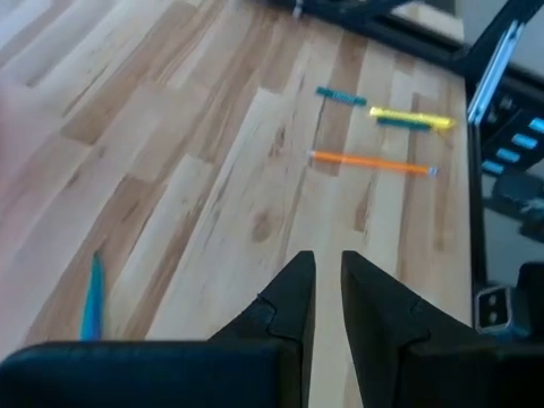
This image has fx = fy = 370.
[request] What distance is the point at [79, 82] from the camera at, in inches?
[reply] Approximately 17.4 inches
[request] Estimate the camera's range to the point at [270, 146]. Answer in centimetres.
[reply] Approximately 45.2 centimetres
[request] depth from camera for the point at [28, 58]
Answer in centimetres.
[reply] Approximately 44.4 centimetres
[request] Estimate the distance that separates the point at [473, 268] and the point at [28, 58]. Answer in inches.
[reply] Approximately 22.8 inches
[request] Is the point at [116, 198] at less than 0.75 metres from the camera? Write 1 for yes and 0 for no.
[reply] 1
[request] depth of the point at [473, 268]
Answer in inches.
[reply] Approximately 16.7 inches
